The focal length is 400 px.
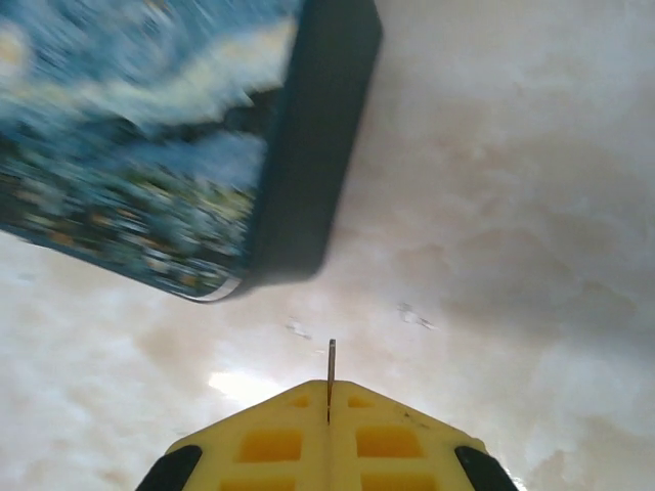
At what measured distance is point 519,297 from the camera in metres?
0.155

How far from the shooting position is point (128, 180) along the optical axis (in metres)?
0.122

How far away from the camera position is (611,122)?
147mm

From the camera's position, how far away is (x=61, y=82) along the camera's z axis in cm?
13.2

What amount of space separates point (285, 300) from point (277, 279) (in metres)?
0.048

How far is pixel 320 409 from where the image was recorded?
0.076m

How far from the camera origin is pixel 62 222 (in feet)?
0.429

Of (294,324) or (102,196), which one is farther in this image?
(294,324)

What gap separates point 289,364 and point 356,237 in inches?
2.61

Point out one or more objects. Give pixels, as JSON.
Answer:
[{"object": "key", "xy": [331, 361]}]

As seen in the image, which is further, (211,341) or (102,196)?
(211,341)

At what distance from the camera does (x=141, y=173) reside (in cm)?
12.1

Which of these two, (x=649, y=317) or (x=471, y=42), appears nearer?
(x=649, y=317)

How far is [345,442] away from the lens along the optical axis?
65 millimetres

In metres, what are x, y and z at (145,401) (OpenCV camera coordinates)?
(-0.096, 0.080, 0.211)

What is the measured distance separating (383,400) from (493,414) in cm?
10.1

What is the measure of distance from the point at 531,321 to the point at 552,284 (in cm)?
1.6

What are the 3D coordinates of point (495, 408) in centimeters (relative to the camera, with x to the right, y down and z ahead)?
(6.6, 6.2, 15.7)
